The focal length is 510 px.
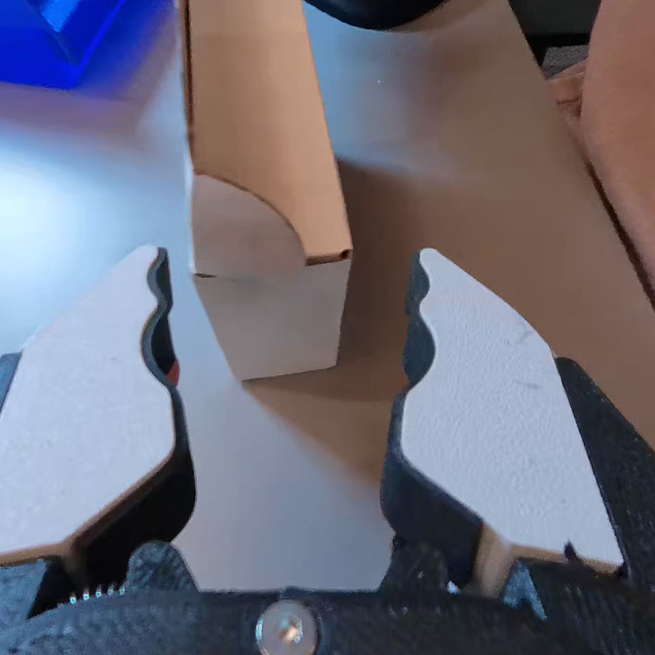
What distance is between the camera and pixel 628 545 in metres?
0.067

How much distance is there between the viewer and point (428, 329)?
99 millimetres

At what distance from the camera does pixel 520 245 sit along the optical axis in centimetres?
29.0

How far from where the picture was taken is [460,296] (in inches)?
4.28

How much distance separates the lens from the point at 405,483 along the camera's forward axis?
7.4 cm

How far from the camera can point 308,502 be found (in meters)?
0.235

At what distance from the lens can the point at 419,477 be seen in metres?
0.073

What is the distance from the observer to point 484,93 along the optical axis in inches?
13.27

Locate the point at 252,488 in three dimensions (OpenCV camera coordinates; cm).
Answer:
(-3.6, 7.2, 23.7)

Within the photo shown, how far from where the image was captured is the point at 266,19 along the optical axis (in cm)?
19.8
